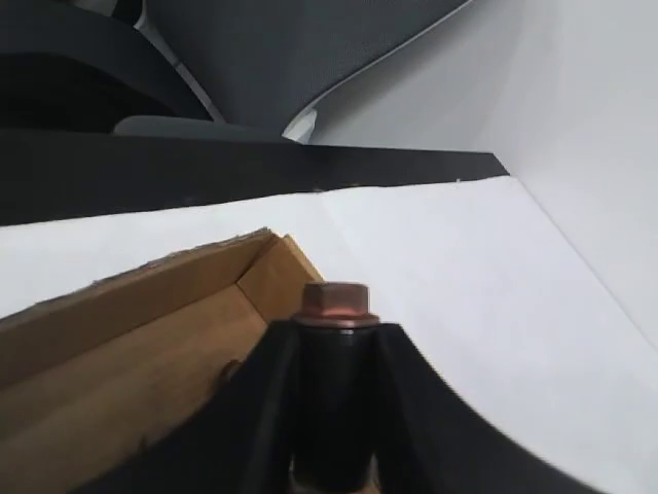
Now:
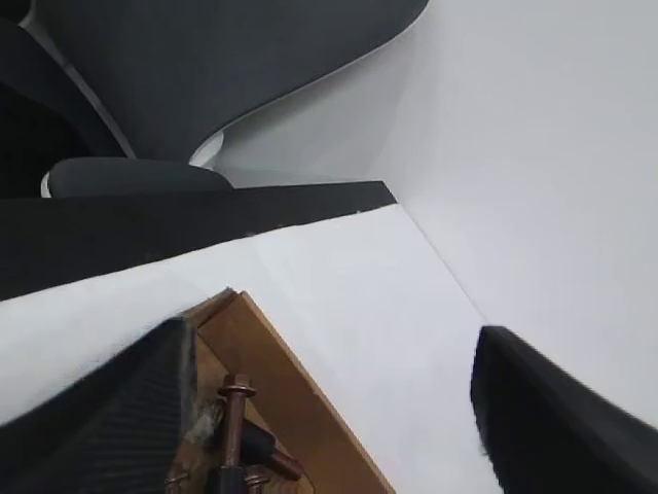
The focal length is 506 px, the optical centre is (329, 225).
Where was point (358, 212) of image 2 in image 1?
[458, 181]
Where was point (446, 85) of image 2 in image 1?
[569, 33]
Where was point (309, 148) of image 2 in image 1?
[410, 124]
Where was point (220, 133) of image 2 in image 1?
[312, 108]
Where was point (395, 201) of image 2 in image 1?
[507, 173]
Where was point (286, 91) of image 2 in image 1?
[377, 55]
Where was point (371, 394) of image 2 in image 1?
[464, 381]
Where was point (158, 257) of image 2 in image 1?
[200, 202]
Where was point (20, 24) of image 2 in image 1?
[134, 26]
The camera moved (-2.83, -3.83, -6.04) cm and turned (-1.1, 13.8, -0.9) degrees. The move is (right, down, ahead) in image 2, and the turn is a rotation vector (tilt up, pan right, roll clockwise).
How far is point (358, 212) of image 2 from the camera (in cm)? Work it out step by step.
In image 1: (458, 181)
Lens distortion: small
Corrected for the turn = (458, 181) rotated by (1.1, -13.8, 0.9) degrees = (334, 174)
Shift in y = 174 - 212 = -38 px
Pixels from centre = 174 - 225 = -51 px
Depth = (focal length * move down - pixels from centre * move ahead) / shift = (506 * (-3.83) - (-51) * (-6.04)) / (-38) = (-1937.98 - 308.04) / (-38) = -2246.02 / (-38) = 59.1 cm
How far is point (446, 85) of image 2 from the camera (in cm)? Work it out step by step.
In image 1: (569, 33)
Lens distortion: small
Corrected for the turn = (569, 33) rotated by (1.1, -13.8, 0.9) degrees = (437, 40)
Shift in y = 40 - 85 = -45 px
Pixels from centre = 40 - 225 = -185 px
Depth = (focal length * move down - pixels from centre * move ahead) / shift = (506 * (-3.83) - (-185) * (-6.04)) / (-45) = (-1937.98 - 1117.4) / (-45) = -3055.38 / (-45) = 67.9 cm
